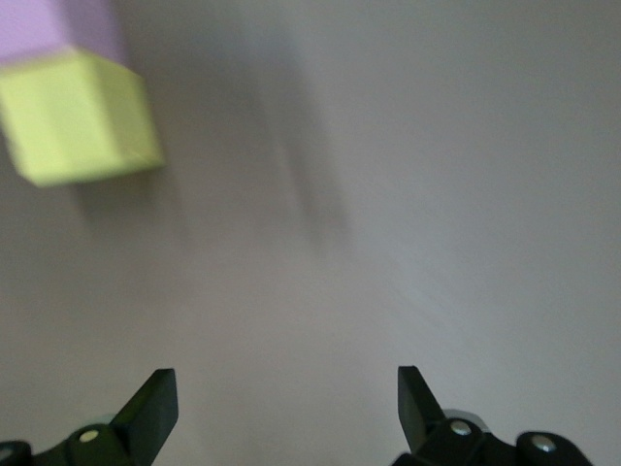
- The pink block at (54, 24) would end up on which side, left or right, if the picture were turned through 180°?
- right
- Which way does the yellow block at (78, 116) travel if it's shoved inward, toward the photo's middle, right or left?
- right
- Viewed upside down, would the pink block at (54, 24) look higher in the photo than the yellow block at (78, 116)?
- no
